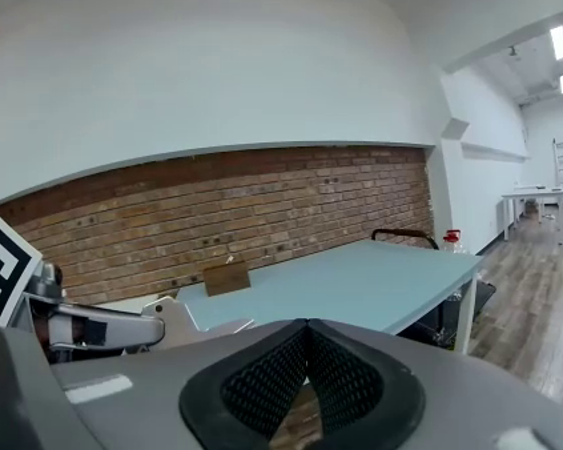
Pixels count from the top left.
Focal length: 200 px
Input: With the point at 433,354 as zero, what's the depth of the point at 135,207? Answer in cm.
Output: 88 cm
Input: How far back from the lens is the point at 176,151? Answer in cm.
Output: 88 cm
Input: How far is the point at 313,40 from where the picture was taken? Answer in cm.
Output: 104 cm
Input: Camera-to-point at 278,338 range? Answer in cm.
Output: 9 cm
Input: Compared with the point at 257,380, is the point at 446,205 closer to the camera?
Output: No
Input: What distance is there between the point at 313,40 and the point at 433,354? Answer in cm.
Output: 161 cm
